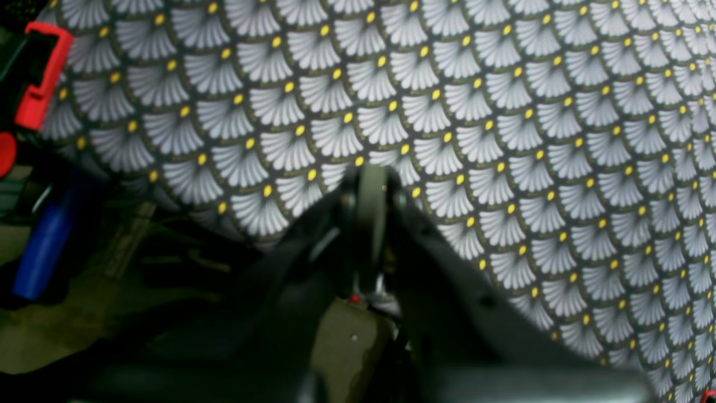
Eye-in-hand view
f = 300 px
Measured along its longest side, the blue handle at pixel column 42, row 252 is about 0.079 metres.
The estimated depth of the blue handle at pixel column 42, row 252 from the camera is 0.178 metres.
